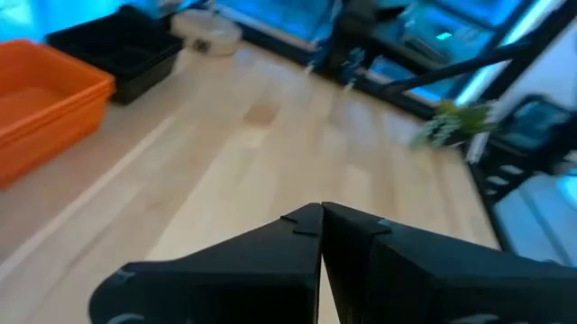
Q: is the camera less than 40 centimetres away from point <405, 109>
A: No
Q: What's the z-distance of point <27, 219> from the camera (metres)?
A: 0.269 metres
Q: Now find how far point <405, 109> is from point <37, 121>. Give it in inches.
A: 29.9 inches
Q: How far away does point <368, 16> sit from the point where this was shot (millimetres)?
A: 668 millimetres
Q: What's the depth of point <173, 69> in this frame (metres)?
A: 0.533 metres
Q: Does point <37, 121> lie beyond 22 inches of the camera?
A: No
